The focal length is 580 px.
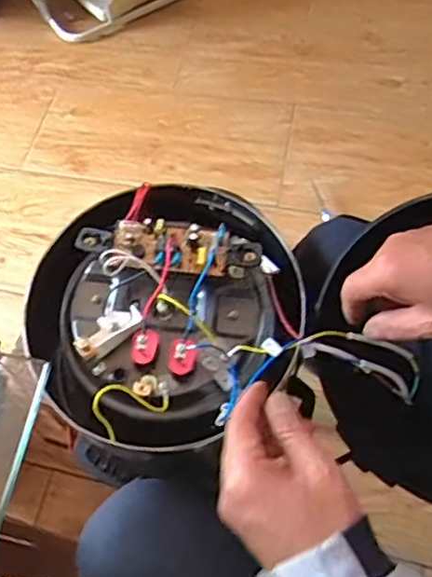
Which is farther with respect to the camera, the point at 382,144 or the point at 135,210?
the point at 382,144

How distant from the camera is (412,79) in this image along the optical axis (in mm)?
1402

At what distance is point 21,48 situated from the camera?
1510 mm

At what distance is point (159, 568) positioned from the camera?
1.620 ft

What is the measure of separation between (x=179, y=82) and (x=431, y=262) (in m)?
1.151

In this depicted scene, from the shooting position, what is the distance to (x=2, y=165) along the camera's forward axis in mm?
1332

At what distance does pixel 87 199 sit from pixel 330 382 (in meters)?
0.872

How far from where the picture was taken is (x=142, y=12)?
1.501 metres

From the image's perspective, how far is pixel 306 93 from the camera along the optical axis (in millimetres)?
1404

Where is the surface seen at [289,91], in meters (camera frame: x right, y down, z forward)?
(0.177, -0.488, 1.401)

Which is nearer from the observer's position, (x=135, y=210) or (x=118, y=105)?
(x=135, y=210)

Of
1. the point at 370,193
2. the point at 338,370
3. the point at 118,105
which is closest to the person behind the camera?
the point at 338,370

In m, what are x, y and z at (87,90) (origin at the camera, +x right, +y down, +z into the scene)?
(-0.338, -0.518, 1.438)

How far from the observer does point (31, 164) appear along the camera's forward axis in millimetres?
1325

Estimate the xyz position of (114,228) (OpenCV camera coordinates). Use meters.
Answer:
(-0.105, -0.063, 0.581)

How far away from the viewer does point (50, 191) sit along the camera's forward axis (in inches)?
51.11

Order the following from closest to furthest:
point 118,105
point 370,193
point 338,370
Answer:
point 338,370, point 370,193, point 118,105

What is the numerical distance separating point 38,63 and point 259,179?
2.321ft

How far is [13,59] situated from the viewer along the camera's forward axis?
58.85 inches

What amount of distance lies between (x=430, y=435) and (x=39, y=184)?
3.362 feet

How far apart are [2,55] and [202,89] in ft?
1.921

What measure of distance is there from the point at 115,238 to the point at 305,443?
27.1 cm
